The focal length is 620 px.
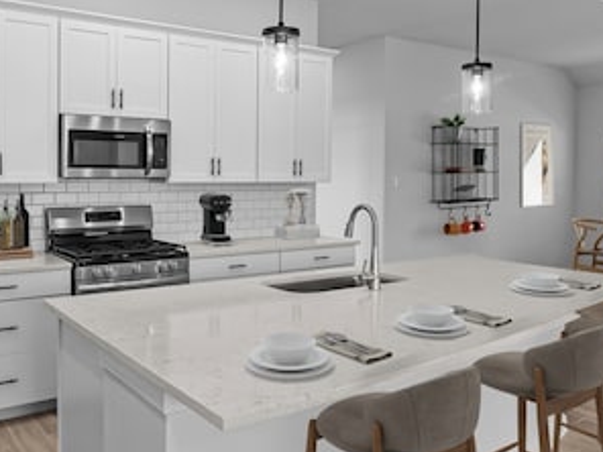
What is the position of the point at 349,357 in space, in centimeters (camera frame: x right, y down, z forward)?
(13, 37, 184)

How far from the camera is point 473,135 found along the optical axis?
24.6ft

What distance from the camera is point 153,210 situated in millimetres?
4472

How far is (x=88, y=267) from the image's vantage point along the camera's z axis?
11.7 ft

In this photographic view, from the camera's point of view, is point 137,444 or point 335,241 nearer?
point 137,444

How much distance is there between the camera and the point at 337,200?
7108mm

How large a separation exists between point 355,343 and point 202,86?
2.87m

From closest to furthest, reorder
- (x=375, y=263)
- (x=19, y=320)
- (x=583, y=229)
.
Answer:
(x=375, y=263), (x=19, y=320), (x=583, y=229)

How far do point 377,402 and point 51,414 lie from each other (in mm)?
2638

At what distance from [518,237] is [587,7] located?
3500 mm

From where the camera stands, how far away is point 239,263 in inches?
170

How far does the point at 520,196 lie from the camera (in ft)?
27.2

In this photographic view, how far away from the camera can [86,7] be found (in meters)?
4.03

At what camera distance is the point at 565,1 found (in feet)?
17.4

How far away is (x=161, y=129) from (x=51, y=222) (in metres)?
0.94

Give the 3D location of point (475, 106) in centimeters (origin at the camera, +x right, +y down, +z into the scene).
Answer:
(83, -58, 297)

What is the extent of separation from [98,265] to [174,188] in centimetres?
111

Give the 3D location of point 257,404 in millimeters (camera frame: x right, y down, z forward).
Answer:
(-105, 404, 1493)

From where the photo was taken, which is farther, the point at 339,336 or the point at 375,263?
the point at 375,263

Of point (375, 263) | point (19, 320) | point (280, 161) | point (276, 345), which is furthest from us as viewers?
point (280, 161)

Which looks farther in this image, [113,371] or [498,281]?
[498,281]

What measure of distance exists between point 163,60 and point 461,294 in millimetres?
2552

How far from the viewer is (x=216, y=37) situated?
14.3 ft
